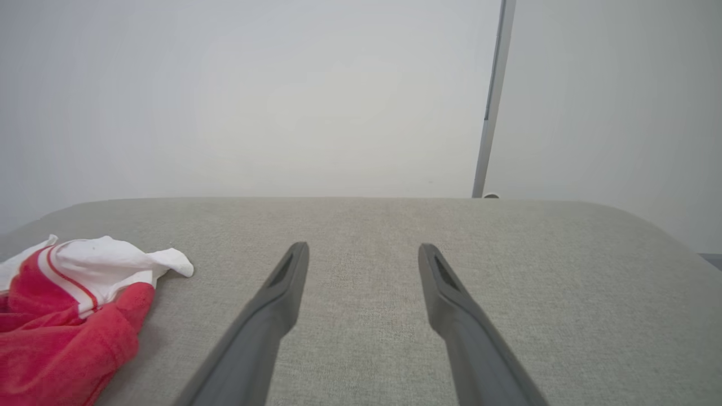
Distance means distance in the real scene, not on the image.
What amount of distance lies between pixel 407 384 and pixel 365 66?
56.6 cm

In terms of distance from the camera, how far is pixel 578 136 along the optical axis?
0.612m

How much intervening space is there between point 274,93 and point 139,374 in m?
0.568

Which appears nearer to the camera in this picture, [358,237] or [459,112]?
[358,237]

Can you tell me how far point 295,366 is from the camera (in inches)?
8.07

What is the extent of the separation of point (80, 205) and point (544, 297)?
825 millimetres

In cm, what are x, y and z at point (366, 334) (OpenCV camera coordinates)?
(0.4, 8.8, 22.4)

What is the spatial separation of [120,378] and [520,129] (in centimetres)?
76.4

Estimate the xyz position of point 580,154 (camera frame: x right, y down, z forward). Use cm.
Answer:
(50.5, -16.4, 63.0)

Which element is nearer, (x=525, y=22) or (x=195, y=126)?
(x=525, y=22)

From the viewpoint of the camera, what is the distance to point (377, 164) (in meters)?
0.657

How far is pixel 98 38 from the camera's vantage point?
1.928 ft

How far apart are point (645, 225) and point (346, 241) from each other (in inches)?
16.49

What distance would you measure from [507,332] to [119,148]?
0.964 m

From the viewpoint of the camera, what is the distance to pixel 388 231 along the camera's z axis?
35.2 cm

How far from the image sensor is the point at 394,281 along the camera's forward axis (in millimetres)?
272

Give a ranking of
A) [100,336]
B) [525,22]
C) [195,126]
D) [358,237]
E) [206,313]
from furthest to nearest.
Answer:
[195,126], [525,22], [358,237], [206,313], [100,336]

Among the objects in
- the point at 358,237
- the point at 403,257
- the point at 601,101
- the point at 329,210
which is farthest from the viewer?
the point at 601,101

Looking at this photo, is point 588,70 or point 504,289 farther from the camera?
point 588,70

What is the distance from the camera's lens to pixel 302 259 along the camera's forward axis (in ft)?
0.319

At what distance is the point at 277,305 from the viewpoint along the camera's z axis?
7.8cm

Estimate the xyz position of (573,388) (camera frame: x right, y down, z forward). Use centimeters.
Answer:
(14.2, 11.0, 18.0)

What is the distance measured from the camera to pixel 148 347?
22.3cm
